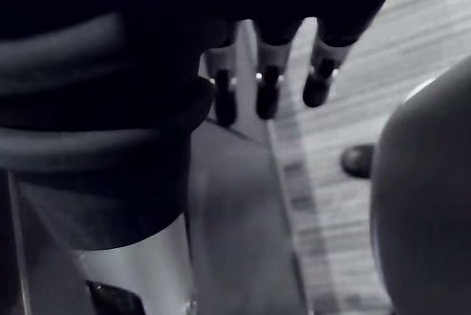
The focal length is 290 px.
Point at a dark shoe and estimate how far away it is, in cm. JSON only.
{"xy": [357, 157], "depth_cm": 55.4}
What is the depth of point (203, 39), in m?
0.054
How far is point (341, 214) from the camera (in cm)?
56.1
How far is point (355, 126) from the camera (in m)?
0.558
